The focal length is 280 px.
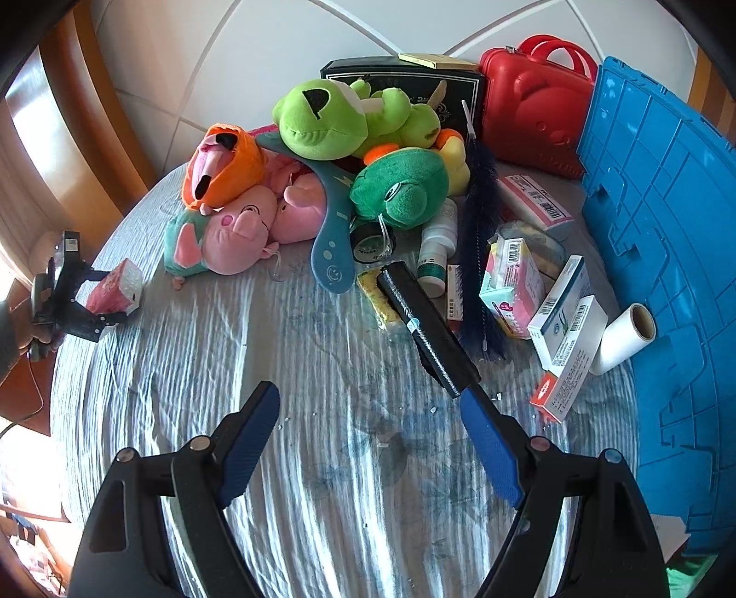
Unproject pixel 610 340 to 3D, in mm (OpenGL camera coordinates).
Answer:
(262, -31, -221)

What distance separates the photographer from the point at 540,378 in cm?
26.7

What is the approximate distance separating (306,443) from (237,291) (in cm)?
21.2

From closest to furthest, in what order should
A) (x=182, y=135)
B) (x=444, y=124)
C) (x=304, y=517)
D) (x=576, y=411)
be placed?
1. (x=304, y=517)
2. (x=576, y=411)
3. (x=444, y=124)
4. (x=182, y=135)

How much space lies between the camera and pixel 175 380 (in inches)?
11.34

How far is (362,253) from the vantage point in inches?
13.09

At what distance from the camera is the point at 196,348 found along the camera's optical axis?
308mm

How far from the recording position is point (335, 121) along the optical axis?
9.55 inches

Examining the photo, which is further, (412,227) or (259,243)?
(412,227)

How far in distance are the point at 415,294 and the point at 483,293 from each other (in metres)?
0.068

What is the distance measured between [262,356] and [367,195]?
0.689ft

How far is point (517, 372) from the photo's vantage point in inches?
10.76

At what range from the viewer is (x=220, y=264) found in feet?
1.026

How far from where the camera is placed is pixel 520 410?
9.94 inches

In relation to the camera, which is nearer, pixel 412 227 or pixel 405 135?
pixel 405 135

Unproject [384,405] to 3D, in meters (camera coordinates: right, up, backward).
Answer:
(0.017, -0.092, -0.268)

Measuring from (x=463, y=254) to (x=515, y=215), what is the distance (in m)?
0.115
